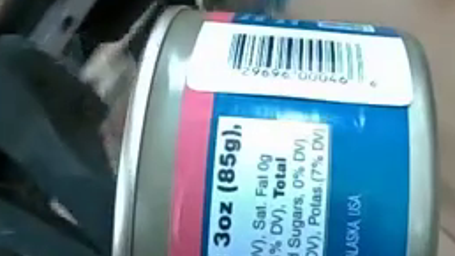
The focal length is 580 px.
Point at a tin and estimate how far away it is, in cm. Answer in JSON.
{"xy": [274, 253], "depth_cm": 8.0}
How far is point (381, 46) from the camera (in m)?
0.092
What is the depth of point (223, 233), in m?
0.080
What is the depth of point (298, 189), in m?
0.080
